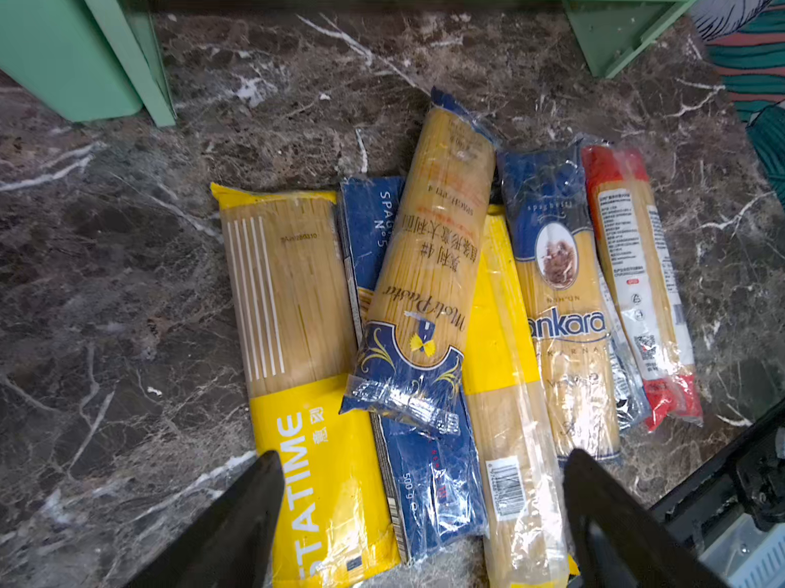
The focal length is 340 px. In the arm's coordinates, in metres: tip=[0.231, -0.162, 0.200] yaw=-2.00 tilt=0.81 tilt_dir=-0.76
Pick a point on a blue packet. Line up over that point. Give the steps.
Blue packet: at (433, 480)
Where the gripper would land: (344, 416)
Error right in the image ≈ 0.063 m
Error up in the image ≈ -0.041 m
Image right, in the arm's axes = (cos(yaw), sin(yaw)) = (cos(-2.00), sin(-2.00)) = (-0.416, -0.909)
Image up, in the arm's axes = (-sin(yaw), cos(yaw)) = (0.909, -0.416)
Move = error right · image right + error up · image up = 0.063 · (-0.416, -0.909) + (-0.041) · (0.909, -0.416) = (-0.063, -0.040) m
Goal = tip + move = (0.231, -0.162) + (-0.063, -0.040) = (0.168, -0.202) m
Distance to move = √((-0.063)² + (-0.040)²) = 0.075 m
Lined up before the move (within 0.02 m)? 0.075 ≥ 0.02, so no
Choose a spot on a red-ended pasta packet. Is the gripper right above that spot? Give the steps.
Red-ended pasta packet: at (633, 251)
Where the gripper would land: (344, 416)
Error right in the image ≈ 0.294 m
Error up in the image ≈ 0.143 m
Image right, in the arm's axes = (cos(yaw), sin(yaw)) = (cos(-2.00), sin(-2.00)) = (-0.416, -0.909)
Image up, in the arm's axes = (-sin(yaw), cos(yaw)) = (0.909, -0.416)
Move = error right · image right + error up · image up = 0.294 · (-0.416, -0.909) + 0.143 · (0.909, -0.416) = (0.008, -0.327) m
Goal = tip + move = (0.231, -0.162) + (0.008, -0.327) = (0.239, -0.489) m
Distance to move = √(0.008² + (-0.327)²) = 0.327 m
Lined up (within 0.02 m)? 0.327 ≥ 0.02, so no
